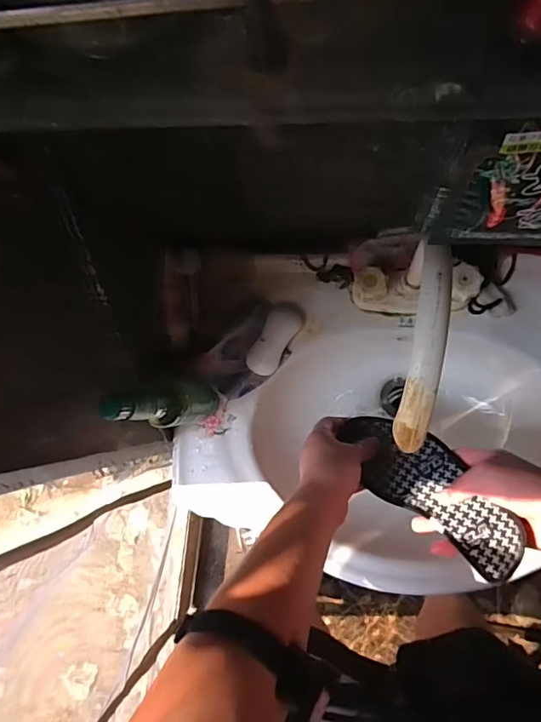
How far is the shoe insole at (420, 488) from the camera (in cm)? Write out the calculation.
Endpoints: (343, 420), (523, 557)
Real span: about 23.9 cm
Apparent span = sqrt((523 - 343)^2 + (557 - 420)^2) = 226 px
Focal length: about 490 px
Distance = focal length * real span / apparent span = 490 * 23.9 / 226 = 51.8 cm
